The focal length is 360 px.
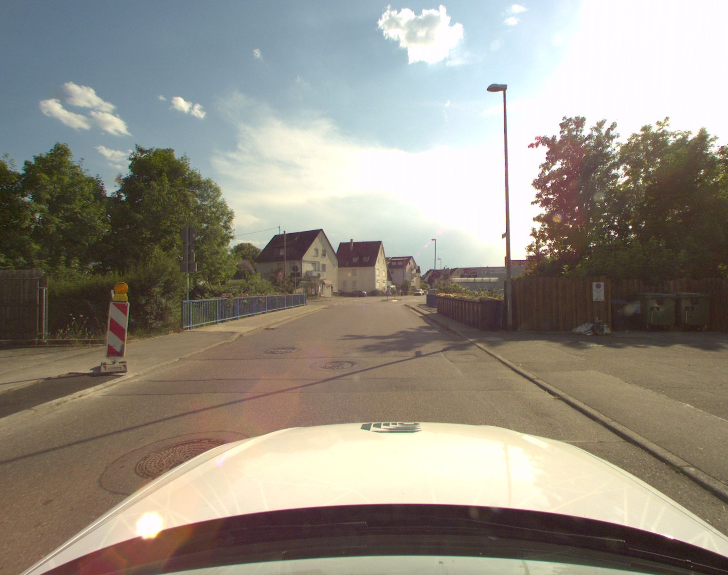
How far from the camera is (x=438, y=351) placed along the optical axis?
8759mm

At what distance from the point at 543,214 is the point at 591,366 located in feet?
73.3

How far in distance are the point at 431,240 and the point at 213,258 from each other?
28405 millimetres

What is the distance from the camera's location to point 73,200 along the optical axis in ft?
58.2

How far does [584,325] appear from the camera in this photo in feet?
37.0

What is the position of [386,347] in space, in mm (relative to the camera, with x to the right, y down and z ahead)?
(614, 1558, 9356)

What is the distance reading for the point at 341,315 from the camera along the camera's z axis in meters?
20.5

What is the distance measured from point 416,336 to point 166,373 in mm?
6958

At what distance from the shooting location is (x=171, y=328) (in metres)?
13.4

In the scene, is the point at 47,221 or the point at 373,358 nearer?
the point at 373,358

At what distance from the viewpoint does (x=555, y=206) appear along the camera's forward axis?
74.8 feet

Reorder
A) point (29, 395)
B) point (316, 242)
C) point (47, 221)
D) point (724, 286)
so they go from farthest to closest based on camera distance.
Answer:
point (316, 242) → point (47, 221) → point (724, 286) → point (29, 395)

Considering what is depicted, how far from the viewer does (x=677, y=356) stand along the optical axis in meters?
7.49

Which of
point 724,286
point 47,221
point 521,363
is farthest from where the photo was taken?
point 47,221

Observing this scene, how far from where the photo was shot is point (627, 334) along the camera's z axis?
450 inches

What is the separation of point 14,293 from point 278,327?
25.1 feet

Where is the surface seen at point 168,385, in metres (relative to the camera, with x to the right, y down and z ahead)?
(-3.35, 1.67, 6.42)

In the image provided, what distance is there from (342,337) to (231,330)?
422 centimetres

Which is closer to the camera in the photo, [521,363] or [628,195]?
[521,363]

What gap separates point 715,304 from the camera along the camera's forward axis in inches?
449

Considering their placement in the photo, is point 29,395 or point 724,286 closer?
point 29,395

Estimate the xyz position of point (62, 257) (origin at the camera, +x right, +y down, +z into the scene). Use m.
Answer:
(-13.74, -1.38, 17.32)

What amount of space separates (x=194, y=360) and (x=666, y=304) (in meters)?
14.6
